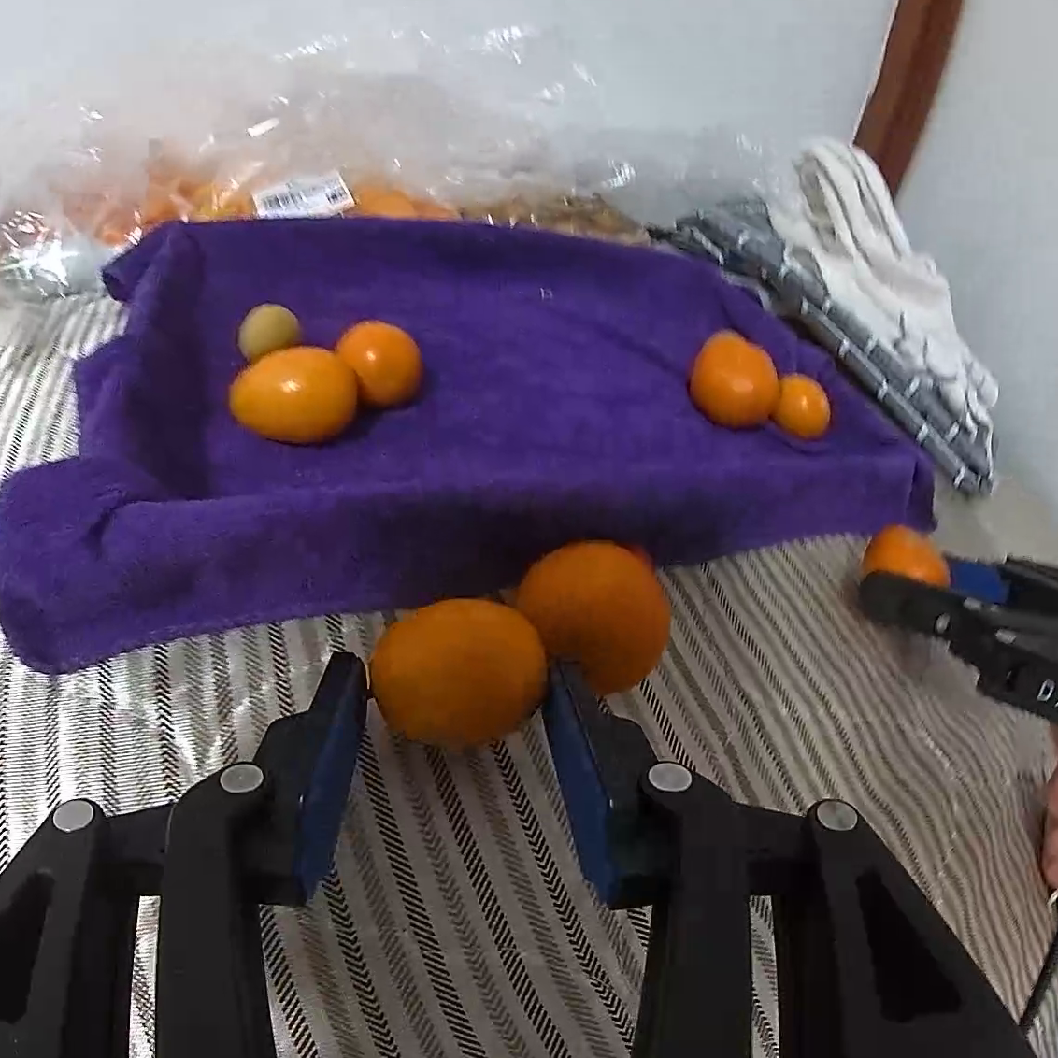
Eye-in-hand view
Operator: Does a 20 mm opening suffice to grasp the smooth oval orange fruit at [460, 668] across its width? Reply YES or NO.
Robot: NO
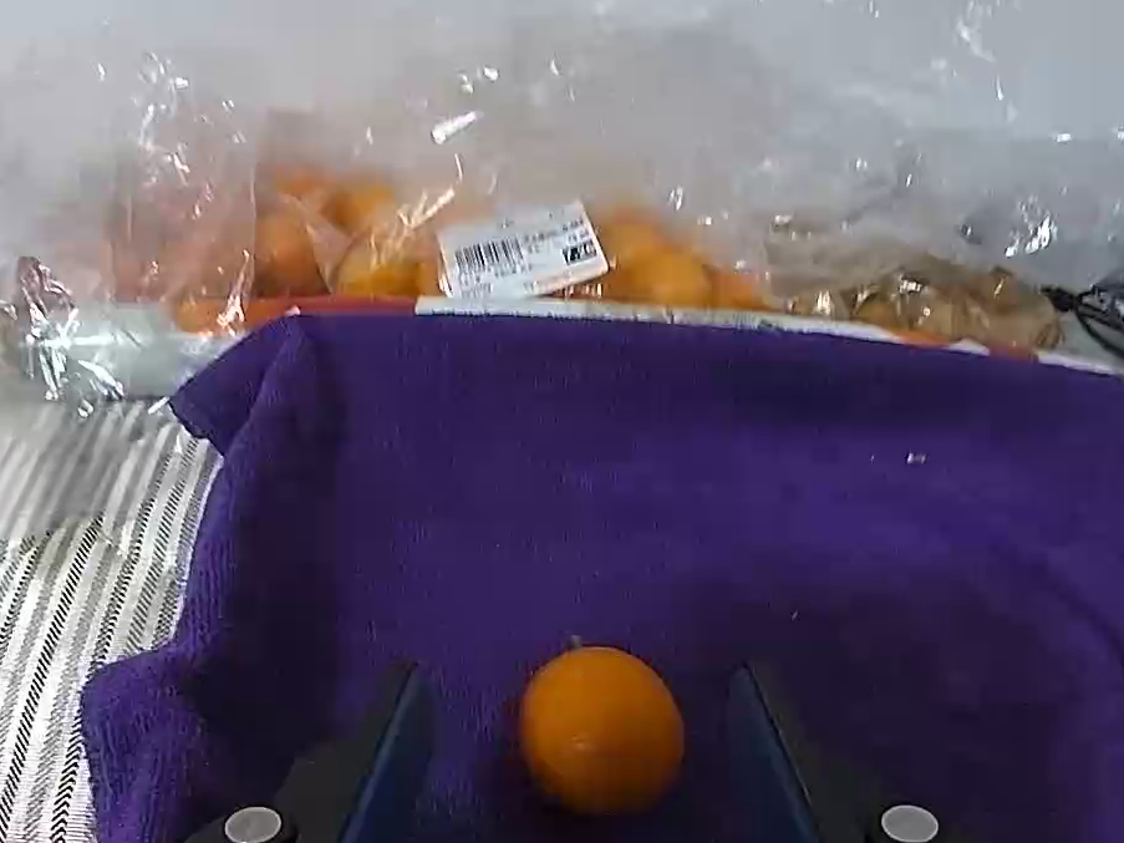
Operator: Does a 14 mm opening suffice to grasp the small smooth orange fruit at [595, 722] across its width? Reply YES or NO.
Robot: NO
